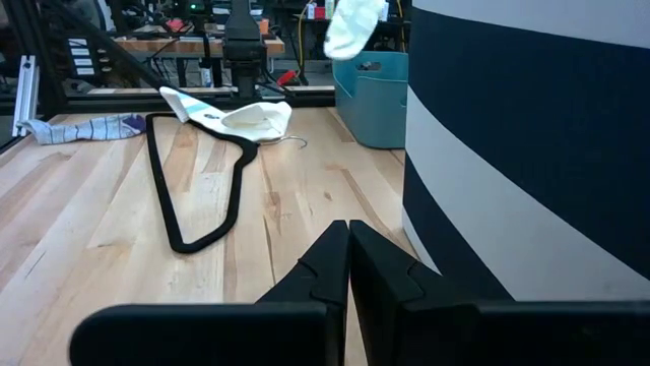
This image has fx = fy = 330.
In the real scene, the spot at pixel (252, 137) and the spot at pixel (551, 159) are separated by 487 millimetres, point to point.
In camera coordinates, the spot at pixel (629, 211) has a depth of 103 millimetres.
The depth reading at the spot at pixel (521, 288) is 164 millimetres.
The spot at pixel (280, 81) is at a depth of 758 millimetres.
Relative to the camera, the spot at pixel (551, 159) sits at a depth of 132 millimetres.
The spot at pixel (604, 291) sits 116 millimetres from the camera.
